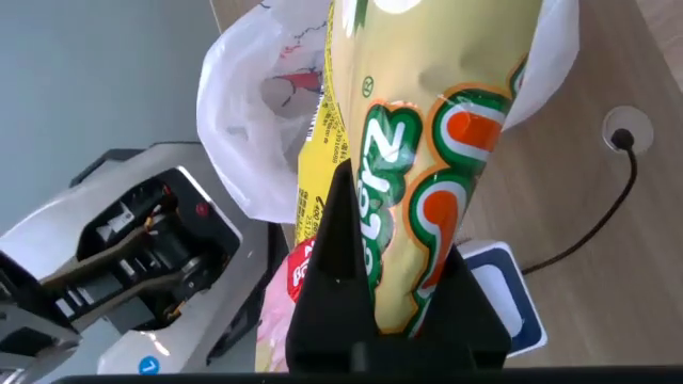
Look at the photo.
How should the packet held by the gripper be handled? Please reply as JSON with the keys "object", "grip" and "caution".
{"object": "snack packet", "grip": "gentle but secure", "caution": "avoid squeezing hard, as the packet could burst or its contents could be crushed"}

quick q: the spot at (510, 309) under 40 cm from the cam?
Yes.

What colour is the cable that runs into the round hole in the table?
Black

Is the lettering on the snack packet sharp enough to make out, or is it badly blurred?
Sharp enough to make out

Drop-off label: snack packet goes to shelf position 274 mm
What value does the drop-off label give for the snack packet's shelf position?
The label gives a shelf position of 274 mm.

